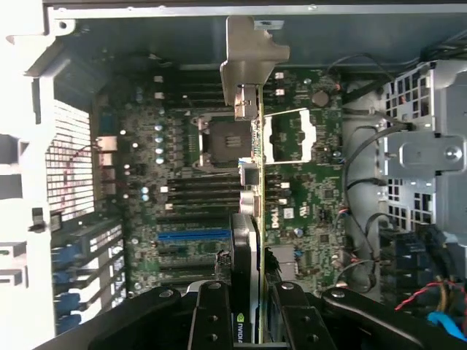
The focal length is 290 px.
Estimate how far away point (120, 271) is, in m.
0.349
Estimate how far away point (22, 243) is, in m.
0.369
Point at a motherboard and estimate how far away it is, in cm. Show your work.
Location: (184, 146)
Endpoints: (116, 181), (340, 177)
Apparent span = sqrt((340 - 116)**2 + (181 - 177)**2) = 224 px
True span ~ 28.5 cm
Distance = focal length * true span / apparent span = 290 * 28.5 / 224 = 36.9 cm
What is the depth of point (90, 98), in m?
0.318
